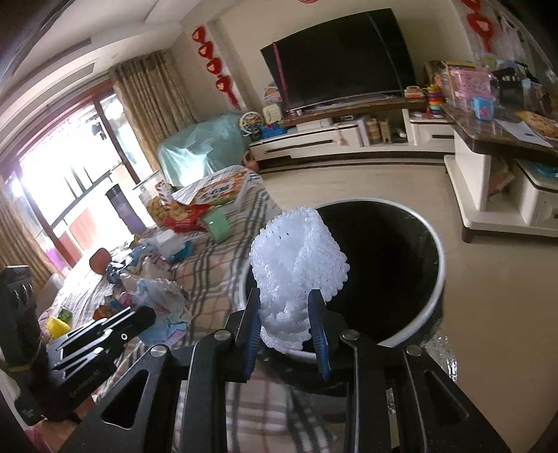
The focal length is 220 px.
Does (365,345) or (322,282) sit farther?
(322,282)

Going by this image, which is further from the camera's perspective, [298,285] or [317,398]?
[317,398]

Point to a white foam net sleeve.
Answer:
(299, 257)

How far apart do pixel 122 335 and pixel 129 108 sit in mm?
2810

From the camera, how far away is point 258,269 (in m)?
0.128

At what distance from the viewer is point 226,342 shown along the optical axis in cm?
7.4

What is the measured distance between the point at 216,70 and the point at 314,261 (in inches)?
101.19

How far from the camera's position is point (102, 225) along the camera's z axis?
2.655 m

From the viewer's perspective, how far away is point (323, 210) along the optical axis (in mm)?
274

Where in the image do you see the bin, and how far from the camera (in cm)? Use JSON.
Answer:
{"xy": [436, 278], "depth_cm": 13.9}

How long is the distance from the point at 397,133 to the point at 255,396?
1775 mm

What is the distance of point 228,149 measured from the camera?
191.9cm

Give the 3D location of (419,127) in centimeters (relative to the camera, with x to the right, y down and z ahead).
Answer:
(92.5, -75.6, 109.3)

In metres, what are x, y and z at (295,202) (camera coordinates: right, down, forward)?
(0.091, -0.252, 1.447)

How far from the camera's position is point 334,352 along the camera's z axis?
0.071m

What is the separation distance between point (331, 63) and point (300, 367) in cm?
183.3

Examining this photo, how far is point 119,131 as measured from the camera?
202.8 centimetres

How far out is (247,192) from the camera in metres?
0.494

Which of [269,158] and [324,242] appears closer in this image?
[324,242]
